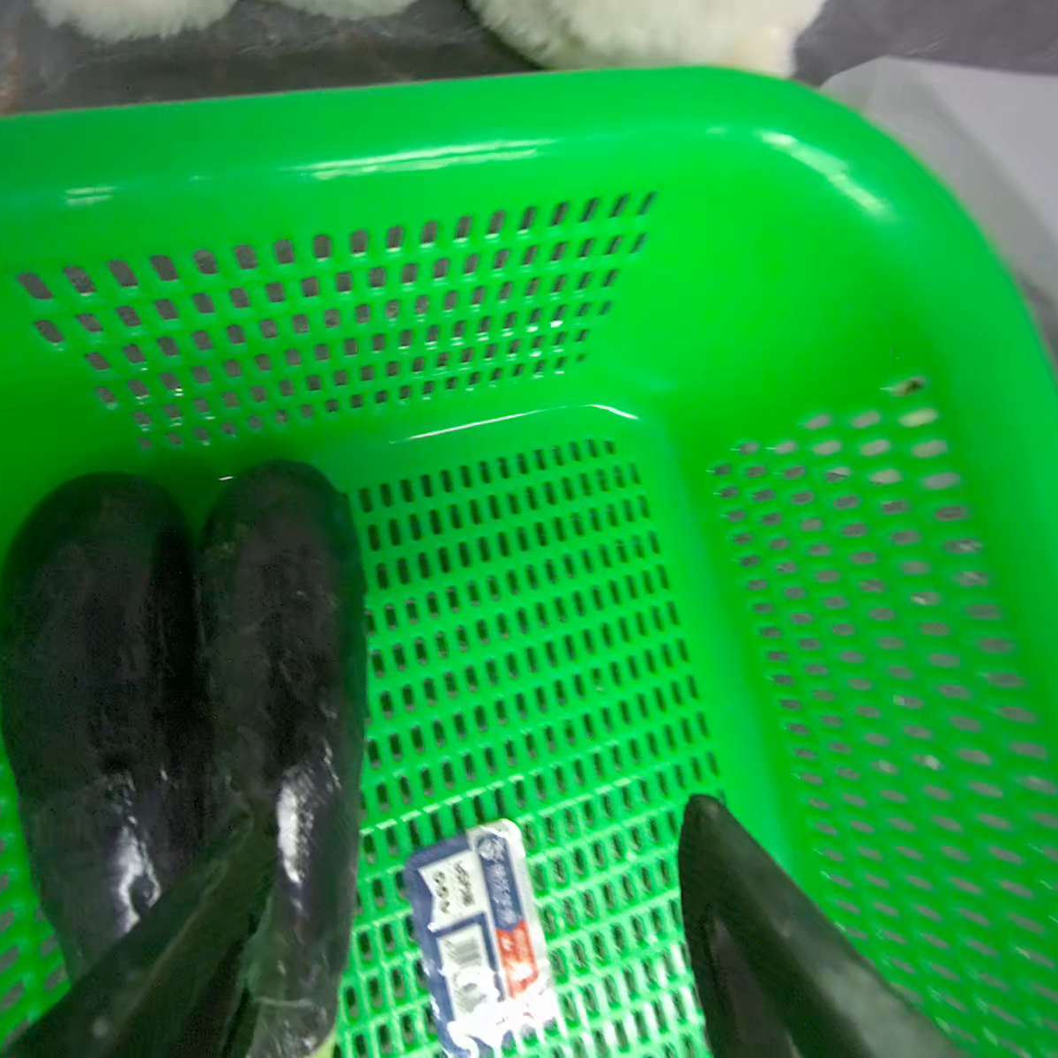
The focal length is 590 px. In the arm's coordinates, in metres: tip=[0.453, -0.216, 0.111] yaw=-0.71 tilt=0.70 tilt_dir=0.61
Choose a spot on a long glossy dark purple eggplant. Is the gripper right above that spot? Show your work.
Long glossy dark purple eggplant: at (278, 548)
Where the gripper would land: (422, 748)
Gap right in the picture ≈ -0.040 m
Gap up in the picture ≈ 0.050 m
Picture right, in the arm's axes = (cos(yaw), sin(yaw)) = (cos(-0.71), sin(-0.71)) = (0.758, -0.652)
Picture up, in the arm's axes = (-sin(yaw), cos(yaw)) = (0.652, 0.758)
Move = gap right × picture right + gap up × picture up = -0.040 × (0.758, -0.652) + 0.050 × (0.652, 0.758) = (0.002, 0.064) m
New position = tip + move = (0.453, -0.216) + (0.002, 0.064) = (0.455, -0.152) m
Distance to move = √(0.002² + 0.064²) = 0.064 m
Lined up (within 0.02 m)? 0.064 ≥ 0.02, so no
